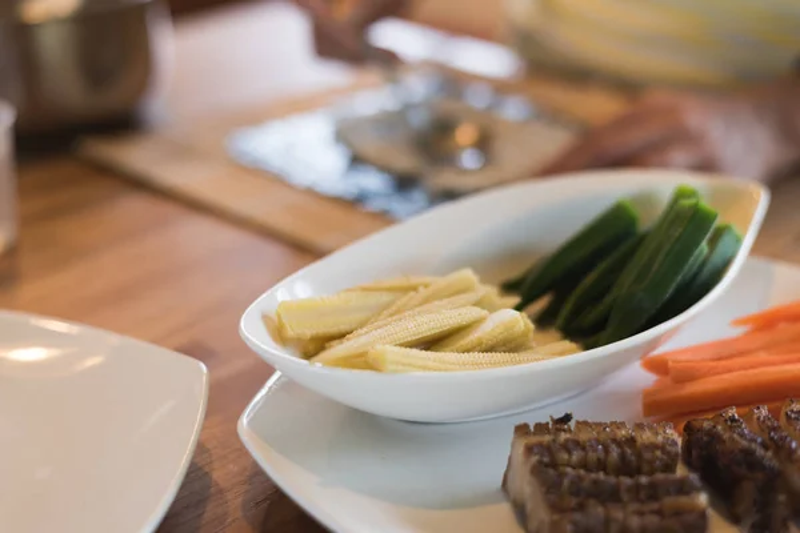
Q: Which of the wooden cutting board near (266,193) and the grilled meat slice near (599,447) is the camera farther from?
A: the wooden cutting board
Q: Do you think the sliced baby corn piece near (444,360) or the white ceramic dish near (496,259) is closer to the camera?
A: the sliced baby corn piece
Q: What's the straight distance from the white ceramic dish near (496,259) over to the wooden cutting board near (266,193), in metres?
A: 0.189 metres
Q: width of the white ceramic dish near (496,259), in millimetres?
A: 89 millimetres
